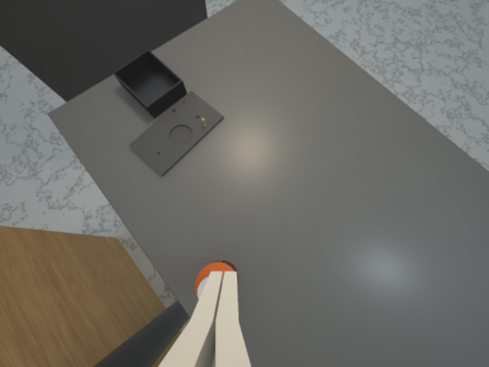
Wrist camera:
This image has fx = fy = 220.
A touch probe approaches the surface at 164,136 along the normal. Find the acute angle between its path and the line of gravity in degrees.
0 deg
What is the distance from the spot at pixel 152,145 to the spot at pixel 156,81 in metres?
0.157 m
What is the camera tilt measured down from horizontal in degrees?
73 deg
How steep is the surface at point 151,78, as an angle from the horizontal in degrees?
0 deg
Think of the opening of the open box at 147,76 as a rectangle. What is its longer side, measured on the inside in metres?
0.105 m
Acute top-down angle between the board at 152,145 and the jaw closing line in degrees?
49 deg
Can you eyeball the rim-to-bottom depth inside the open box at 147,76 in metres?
0.036 m
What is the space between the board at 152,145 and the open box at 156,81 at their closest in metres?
0.006 m
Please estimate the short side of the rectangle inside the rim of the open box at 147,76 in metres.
0.083 m
